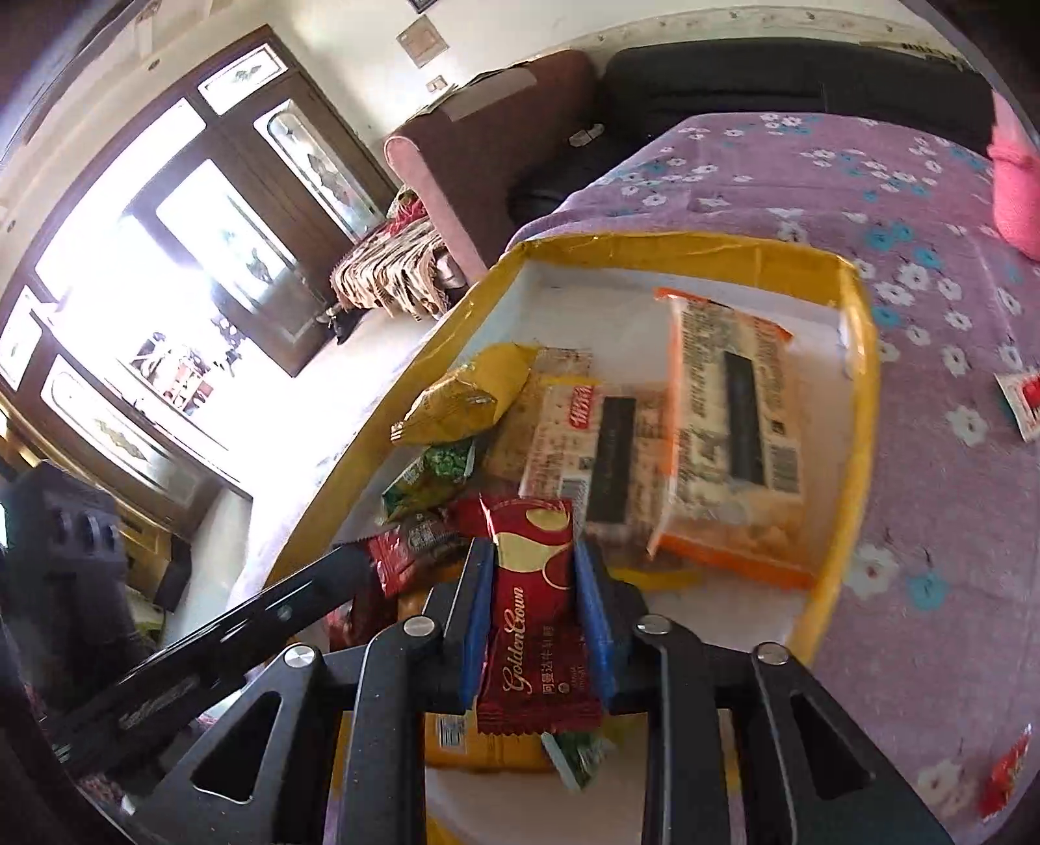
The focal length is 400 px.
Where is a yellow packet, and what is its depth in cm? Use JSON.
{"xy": [467, 400], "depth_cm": 17.4}
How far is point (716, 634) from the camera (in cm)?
12.2
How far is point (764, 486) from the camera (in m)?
0.120
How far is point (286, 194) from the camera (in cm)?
201.3
